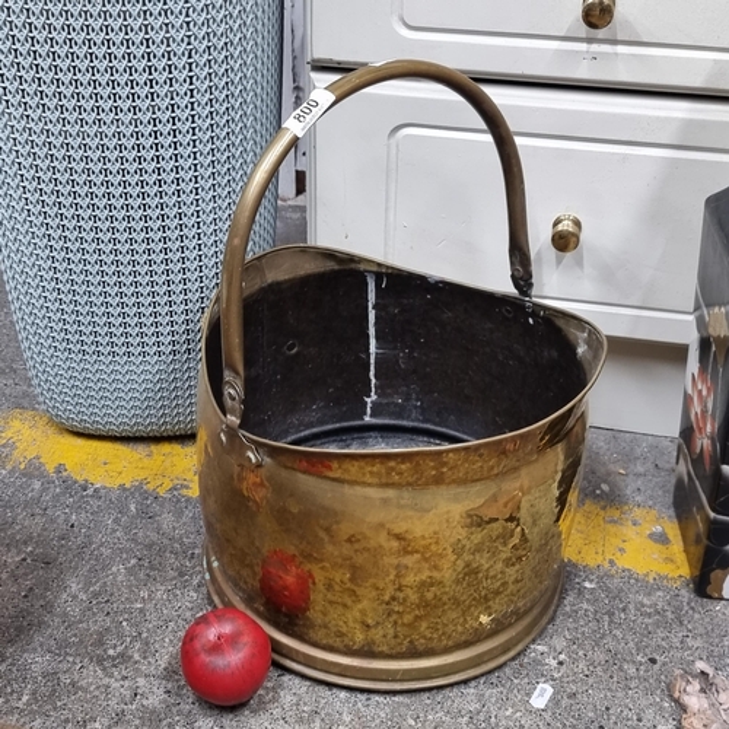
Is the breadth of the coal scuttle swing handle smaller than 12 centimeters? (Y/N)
N

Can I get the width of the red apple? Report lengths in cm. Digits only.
7.1

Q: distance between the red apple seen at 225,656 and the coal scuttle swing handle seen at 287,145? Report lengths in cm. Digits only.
39.8

